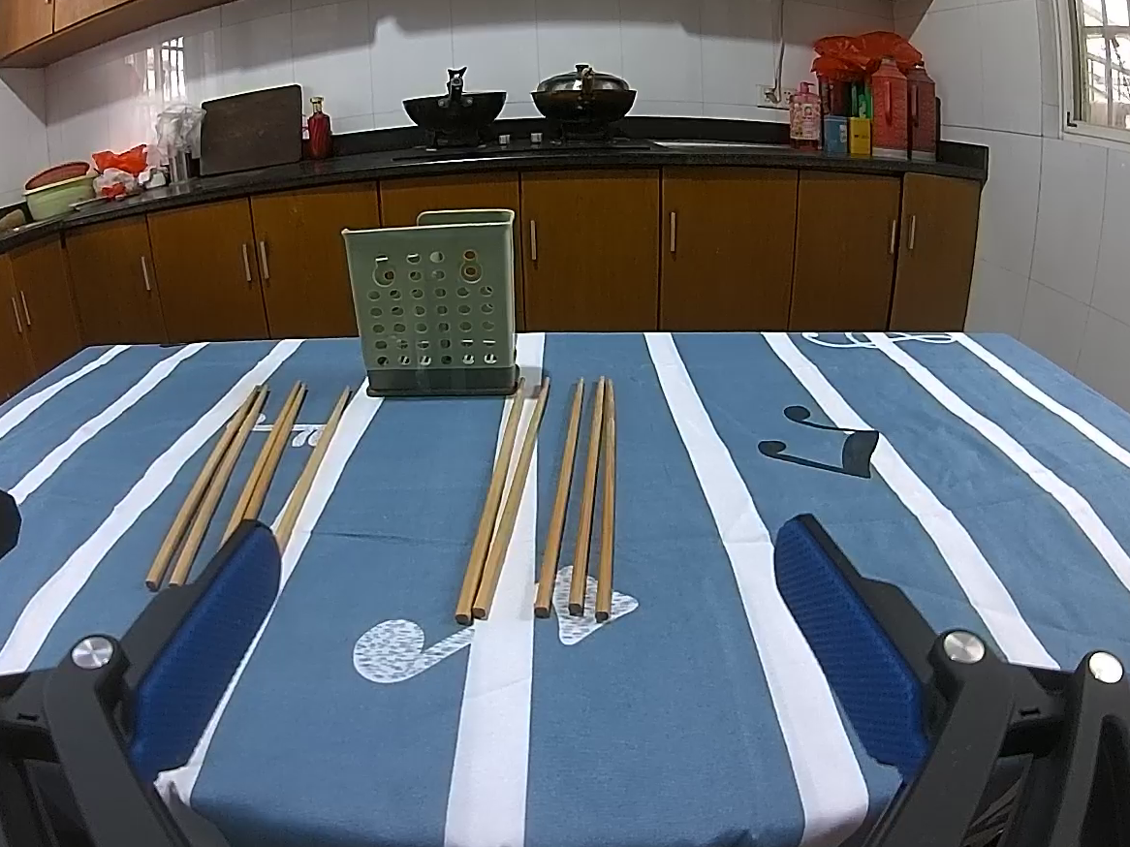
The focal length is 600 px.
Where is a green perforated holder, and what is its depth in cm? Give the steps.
Pixel: (433, 290)
Opposite edges: (355, 303), (514, 302)
Apparent span = sqrt((514 - 355)^2 + (303 - 302)^2) = 159 px
Actual span ≈ 13.1 cm
Depth = focal length * actual span / apparent span = 600 * 13.1 / 159 = 49.4 cm
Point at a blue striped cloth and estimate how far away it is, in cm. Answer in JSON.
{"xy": [665, 767], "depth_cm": 18.7}
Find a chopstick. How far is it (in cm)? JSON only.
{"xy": [530, 438], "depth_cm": 42.3}
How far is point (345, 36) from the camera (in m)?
1.876
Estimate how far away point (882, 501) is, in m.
0.330
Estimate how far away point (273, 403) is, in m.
0.496
